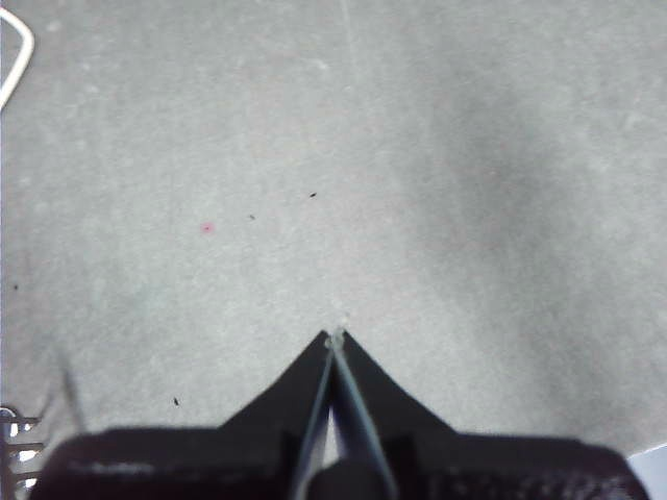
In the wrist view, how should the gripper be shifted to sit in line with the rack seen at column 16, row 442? Move 23.0 cm to the left and 17.6 cm down.
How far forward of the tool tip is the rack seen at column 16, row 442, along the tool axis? 14.5 cm from the fingertips.
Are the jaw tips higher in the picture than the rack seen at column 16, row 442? Yes.
